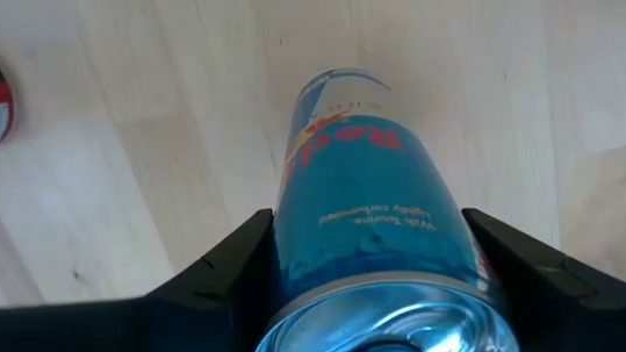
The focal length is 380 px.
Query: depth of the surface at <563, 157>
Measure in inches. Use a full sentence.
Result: The z-distance from the camera to the surface at <563, 157> is 7.7 in.
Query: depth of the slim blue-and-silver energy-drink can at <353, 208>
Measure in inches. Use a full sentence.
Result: The z-distance from the camera to the slim blue-and-silver energy-drink can at <353, 208> is 3.0 in.
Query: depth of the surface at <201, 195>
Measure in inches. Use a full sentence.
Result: The z-distance from the camera to the surface at <201, 195> is 8.8 in.
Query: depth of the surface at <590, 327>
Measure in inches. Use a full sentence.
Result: The z-distance from the camera to the surface at <590, 327> is 2.3 in.
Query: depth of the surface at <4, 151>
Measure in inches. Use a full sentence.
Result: The z-distance from the camera to the surface at <4, 151> is 8.9 in.
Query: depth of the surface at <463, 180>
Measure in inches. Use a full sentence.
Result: The z-distance from the camera to the surface at <463, 180> is 8.1 in.
